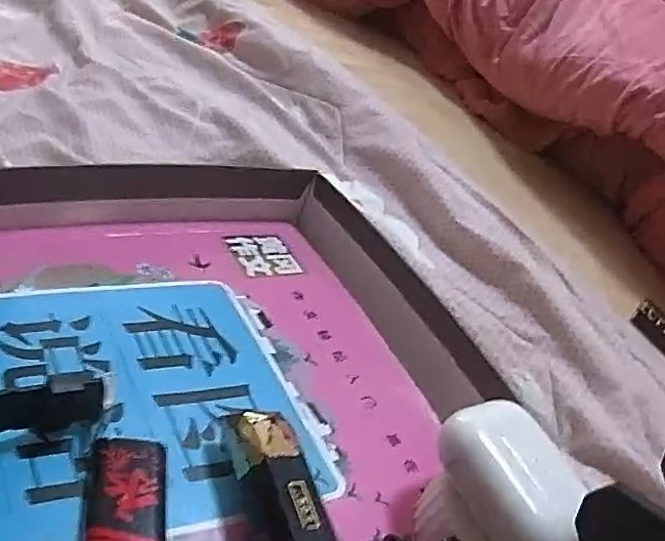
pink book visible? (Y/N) Y
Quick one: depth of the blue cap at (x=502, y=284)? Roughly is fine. not in frame
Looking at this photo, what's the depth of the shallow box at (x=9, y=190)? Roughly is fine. 25 centimetres
